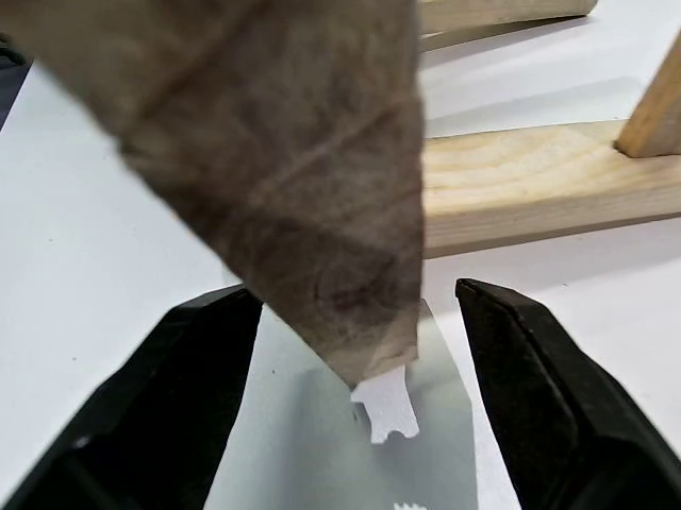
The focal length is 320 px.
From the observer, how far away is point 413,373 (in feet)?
0.359

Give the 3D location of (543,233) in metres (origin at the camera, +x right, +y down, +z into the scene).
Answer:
(0.078, -0.015, 0.129)

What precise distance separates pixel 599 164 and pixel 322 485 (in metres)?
0.149

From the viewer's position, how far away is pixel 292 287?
0.066 m

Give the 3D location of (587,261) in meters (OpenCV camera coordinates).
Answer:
(0.092, -0.003, 0.124)

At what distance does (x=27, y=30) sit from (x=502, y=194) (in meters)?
0.122

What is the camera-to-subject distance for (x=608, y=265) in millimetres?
122

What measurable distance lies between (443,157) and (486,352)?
8.0 centimetres

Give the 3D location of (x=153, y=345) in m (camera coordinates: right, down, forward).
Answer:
(-0.037, 0.014, 0.061)

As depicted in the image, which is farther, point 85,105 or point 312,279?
point 312,279

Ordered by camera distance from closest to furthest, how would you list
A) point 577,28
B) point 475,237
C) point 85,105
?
point 85,105, point 475,237, point 577,28

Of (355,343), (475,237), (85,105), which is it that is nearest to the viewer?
(85,105)

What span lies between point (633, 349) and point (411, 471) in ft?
0.275

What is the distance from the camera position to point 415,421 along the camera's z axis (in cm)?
10.2

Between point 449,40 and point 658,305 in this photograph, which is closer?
point 658,305

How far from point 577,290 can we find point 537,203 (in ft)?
0.116

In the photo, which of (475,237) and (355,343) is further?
(475,237)

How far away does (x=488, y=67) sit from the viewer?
201 millimetres

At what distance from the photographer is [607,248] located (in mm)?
127

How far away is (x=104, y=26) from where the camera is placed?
35 mm

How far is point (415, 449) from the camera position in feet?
0.324

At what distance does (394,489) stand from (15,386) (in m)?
0.146

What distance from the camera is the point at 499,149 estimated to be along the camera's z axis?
127mm
